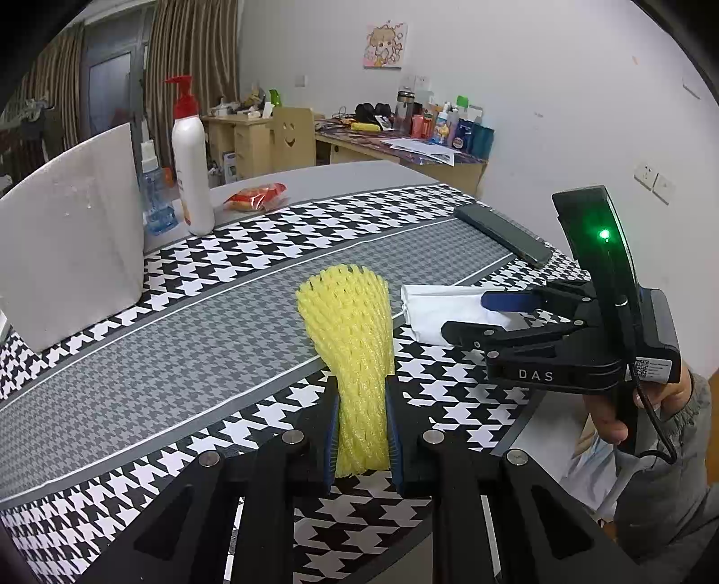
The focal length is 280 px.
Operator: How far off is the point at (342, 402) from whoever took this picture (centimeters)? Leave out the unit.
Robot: 10.6
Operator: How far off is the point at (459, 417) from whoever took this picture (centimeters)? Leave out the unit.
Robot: 16.8
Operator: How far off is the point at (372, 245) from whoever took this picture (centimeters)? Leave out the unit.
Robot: 30.3
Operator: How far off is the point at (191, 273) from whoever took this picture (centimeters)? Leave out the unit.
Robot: 24.0
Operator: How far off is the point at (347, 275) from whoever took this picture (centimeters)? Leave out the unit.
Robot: 15.3
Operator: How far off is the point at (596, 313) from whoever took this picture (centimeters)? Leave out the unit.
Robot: 12.9
